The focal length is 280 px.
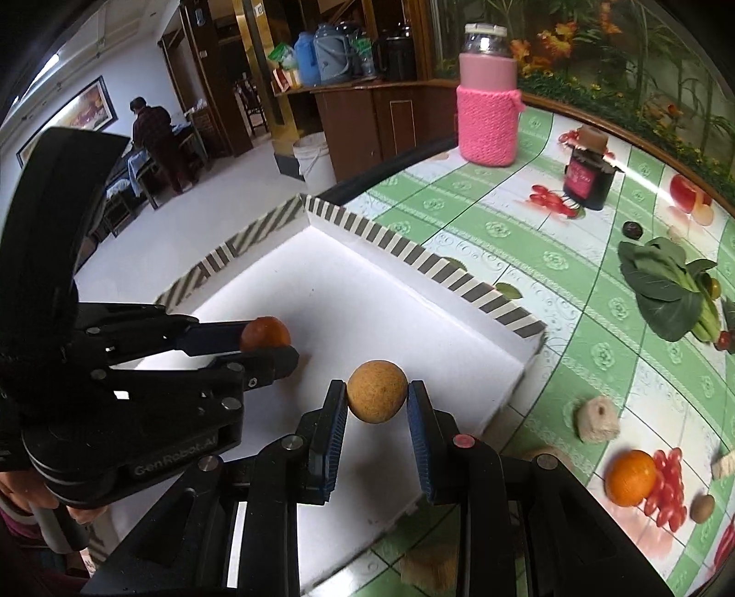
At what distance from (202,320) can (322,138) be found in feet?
5.81

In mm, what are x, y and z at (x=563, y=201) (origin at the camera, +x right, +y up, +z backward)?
(210, 128, -244)

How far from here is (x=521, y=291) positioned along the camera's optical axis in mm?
182

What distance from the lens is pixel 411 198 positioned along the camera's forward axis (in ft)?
0.88

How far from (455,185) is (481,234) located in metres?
0.09

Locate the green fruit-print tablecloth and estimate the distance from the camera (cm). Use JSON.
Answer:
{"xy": [528, 257], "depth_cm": 19.9}

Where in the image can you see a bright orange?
[630, 478]

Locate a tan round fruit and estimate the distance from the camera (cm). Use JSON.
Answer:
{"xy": [377, 397], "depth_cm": 10.9}

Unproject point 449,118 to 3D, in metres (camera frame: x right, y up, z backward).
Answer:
(0.331, 0.877, -1.001)

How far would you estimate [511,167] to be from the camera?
0.964ft

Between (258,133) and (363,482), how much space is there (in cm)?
446.0

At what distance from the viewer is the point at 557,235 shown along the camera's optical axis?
21.2 centimetres

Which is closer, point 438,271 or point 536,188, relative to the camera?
point 438,271

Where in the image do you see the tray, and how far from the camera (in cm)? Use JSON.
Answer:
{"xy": [359, 294], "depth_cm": 19.7}

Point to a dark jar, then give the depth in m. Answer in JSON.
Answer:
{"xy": [588, 172], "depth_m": 0.206}

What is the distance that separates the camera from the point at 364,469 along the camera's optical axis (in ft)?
0.42

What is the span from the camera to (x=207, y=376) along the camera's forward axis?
96mm

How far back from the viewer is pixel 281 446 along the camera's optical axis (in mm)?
74

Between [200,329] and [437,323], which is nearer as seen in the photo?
[200,329]

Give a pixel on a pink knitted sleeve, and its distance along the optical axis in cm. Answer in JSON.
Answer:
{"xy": [488, 124], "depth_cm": 24.8}

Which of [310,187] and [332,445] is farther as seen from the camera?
[310,187]

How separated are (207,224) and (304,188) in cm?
80.1

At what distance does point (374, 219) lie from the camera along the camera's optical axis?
0.25 m
